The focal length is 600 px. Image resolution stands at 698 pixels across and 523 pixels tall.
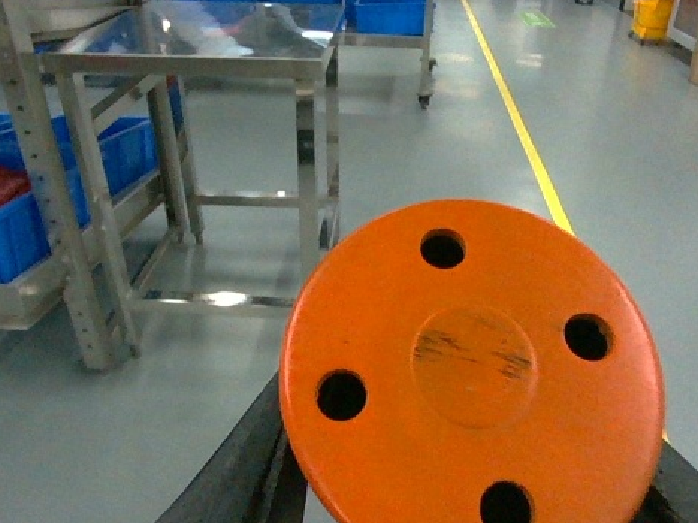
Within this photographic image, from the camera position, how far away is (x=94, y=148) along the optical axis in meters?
1.274

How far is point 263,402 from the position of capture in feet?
0.253

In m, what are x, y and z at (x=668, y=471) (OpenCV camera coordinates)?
(0.037, 0.024, 0.068)

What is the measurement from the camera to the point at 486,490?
0.212ft

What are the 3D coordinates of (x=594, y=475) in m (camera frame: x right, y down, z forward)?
(0.026, 0.023, 0.064)

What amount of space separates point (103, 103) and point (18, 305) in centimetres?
47.2

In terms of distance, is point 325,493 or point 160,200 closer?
point 325,493

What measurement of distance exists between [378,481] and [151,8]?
173.6 cm

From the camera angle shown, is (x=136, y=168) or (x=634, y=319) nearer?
(x=634, y=319)

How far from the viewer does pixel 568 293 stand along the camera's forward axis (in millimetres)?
68

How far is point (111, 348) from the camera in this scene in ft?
5.026

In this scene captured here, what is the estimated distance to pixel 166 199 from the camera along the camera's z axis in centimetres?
197.2

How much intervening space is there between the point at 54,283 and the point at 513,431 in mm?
1447

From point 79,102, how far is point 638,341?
4.305 ft

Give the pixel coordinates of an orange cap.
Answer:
(471, 365)

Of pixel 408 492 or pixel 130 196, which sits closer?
pixel 408 492

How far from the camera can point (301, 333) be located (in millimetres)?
69

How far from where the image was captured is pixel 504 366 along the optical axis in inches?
2.62
